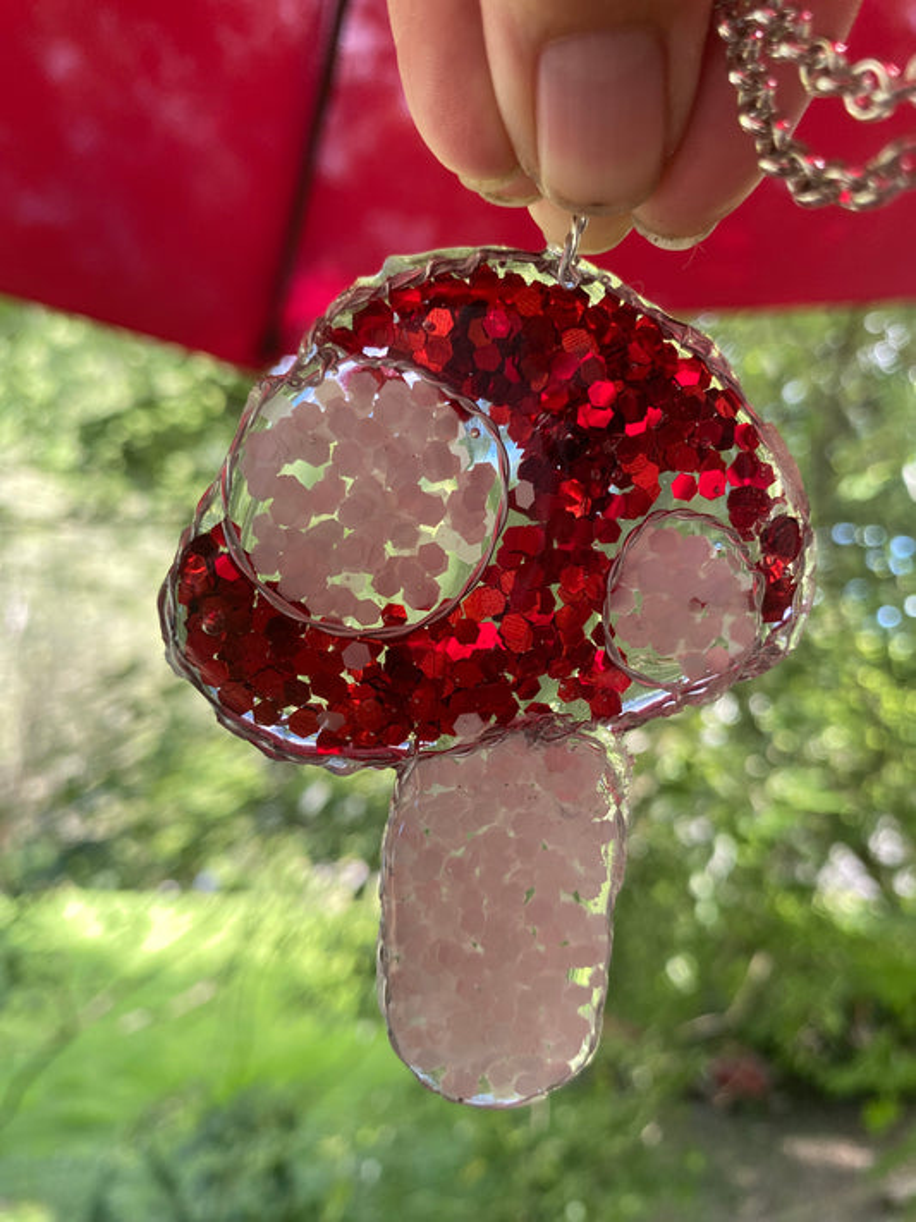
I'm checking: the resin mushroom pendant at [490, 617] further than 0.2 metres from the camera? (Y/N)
N
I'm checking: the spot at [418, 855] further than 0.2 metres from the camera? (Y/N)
N
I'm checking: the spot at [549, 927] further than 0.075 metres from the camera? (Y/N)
Y
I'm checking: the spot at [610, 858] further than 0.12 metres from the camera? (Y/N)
Y
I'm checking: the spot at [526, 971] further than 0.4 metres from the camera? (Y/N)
N
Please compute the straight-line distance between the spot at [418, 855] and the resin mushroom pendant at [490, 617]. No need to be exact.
It comes to 2 centimetres.
